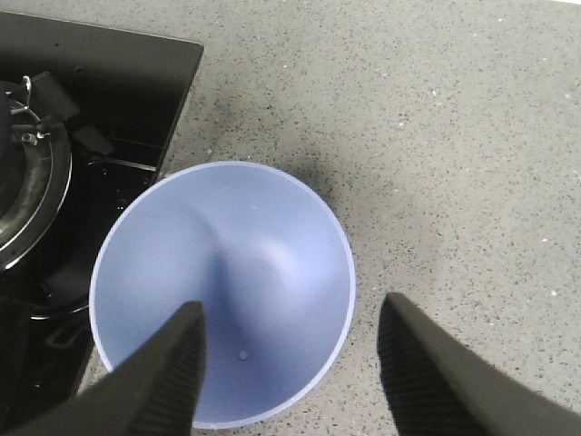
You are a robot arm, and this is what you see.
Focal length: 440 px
- The light blue bowl @ x=237, y=236 is on the left or the right of the end effector?
- left
- How much more must the gripper move forward for its fingers to be level with the light blue bowl @ x=237, y=236 (centimeters)? Round it. Spell it out.
- nineteen centimetres
